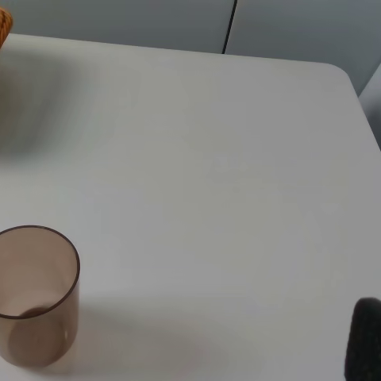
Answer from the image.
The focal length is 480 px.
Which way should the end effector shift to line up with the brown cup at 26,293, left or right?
That's left.
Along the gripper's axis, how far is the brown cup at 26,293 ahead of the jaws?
I'd say 8.9 inches.
